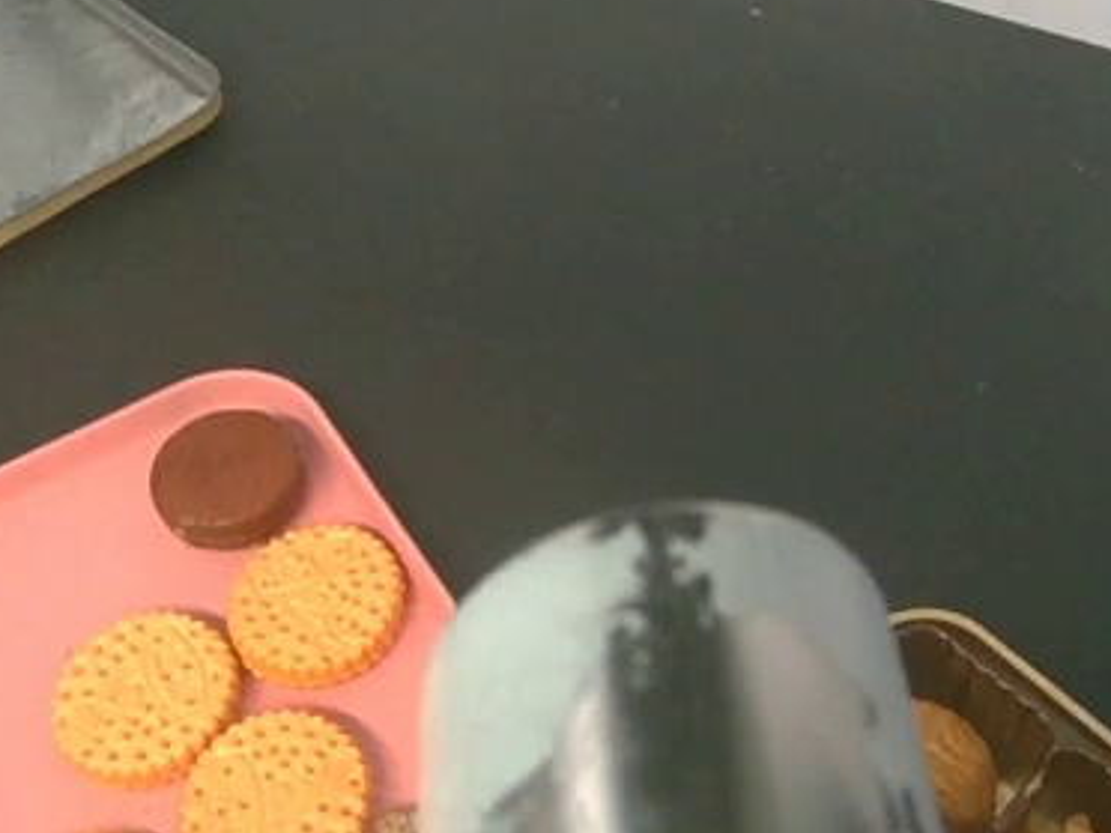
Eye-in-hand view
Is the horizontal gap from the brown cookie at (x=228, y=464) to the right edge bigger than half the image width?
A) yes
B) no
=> A
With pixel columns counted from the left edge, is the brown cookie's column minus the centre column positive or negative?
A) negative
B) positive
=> A
